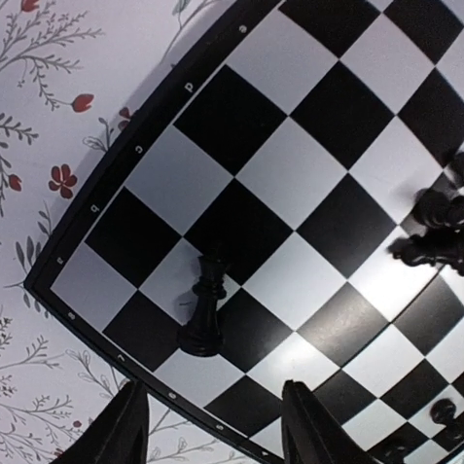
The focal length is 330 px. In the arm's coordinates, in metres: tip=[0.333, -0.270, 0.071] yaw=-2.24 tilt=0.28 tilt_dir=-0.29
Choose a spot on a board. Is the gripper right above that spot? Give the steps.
Board: pixel (287, 146)
Where the gripper would land: (225, 335)
Error right in the picture ≈ 0.023 m
Error up in the picture ≈ 0.077 m
Picture right, in the arm's axes = (cos(yaw), sin(yaw)) = (cos(-2.24), sin(-2.24)) = (-0.620, -0.784)
Picture up, in the arm's axes = (-sin(yaw), cos(yaw)) = (0.784, -0.620)
Move = error right × picture right + error up × picture up = 0.023 × (-0.620, -0.784) + 0.077 × (0.784, -0.620) = (0.046, -0.066) m
Goal = tip + move = (0.333, -0.270) + (0.046, -0.066) = (0.379, -0.336) m
Length of the move = √(0.046² + (-0.066)²) = 0.080 m
Lined up (within 0.02 m)? 0.080 ≥ 0.02, so no
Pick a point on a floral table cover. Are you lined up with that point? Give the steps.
Floral table cover: pixel (23, 88)
Where the gripper would land: (225, 335)
Error right in the picture ≈ -0.106 m
Error up in the picture ≈ 0.114 m
Picture right, in the arm's axes = (cos(yaw), sin(yaw)) = (cos(-2.24), sin(-2.24)) = (-0.620, -0.784)
Picture up, in the arm's axes = (-sin(yaw), cos(yaw)) = (0.784, -0.620)
Move = error right × picture right + error up × picture up = -0.106 × (-0.620, -0.784) + 0.114 × (0.784, -0.620) = (0.155, 0.012) m
Goal = tip + move = (0.333, -0.270) + (0.155, 0.012) = (0.488, -0.258) m
Length of the move = √(0.155² + 0.012²) = 0.155 m
Lined up (within 0.02 m)? 0.155 ≥ 0.02, so no
